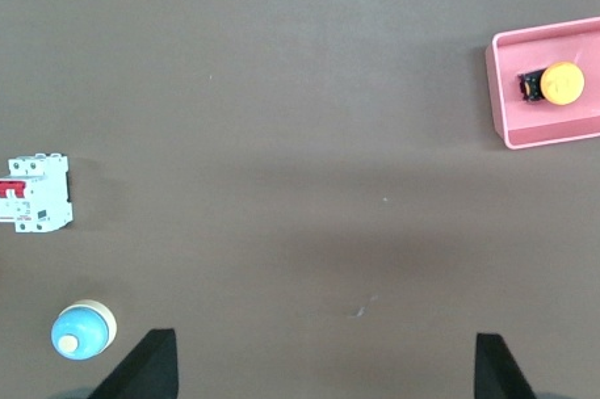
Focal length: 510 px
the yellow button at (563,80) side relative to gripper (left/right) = Right
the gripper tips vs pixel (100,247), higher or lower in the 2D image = Lower
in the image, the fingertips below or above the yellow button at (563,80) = Below
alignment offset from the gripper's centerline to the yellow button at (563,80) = 19.5 centimeters to the right and 9.7 centimeters up
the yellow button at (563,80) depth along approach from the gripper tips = 30.8 centimeters
